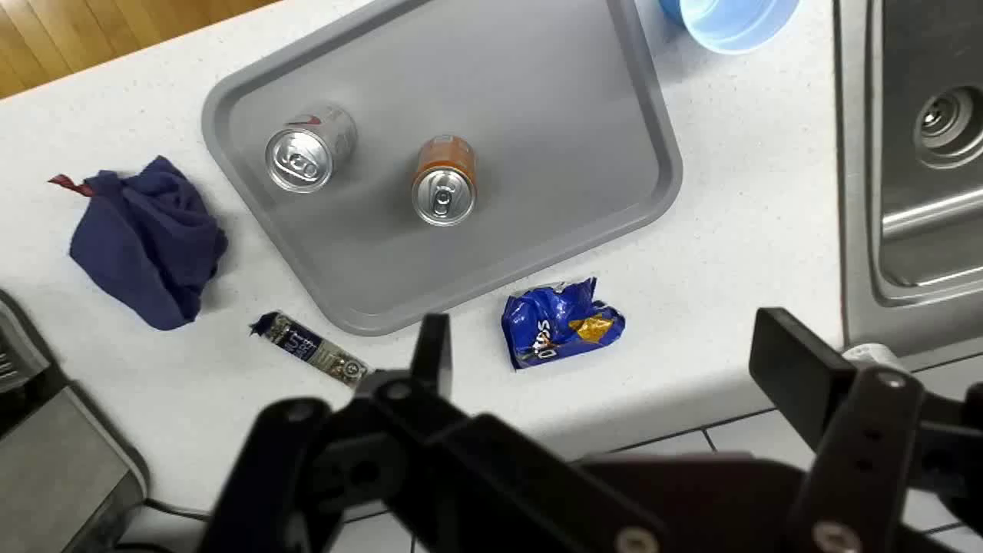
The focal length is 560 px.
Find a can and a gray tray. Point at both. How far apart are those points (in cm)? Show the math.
Can: at (312, 147), depth ≈ 45.0 cm
Gray tray: at (517, 74), depth ≈ 53.3 cm
Difference in the image plane ≈ 18.9 cm
Depth difference = 53.3 - 45.0 = 8.3 cm
Distance = √(difference in the image plane² + depth difference²) = √(18.9² + 8.3²) = 20.6 cm
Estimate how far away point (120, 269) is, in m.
0.530
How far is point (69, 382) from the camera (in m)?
0.658
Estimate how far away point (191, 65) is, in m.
0.517
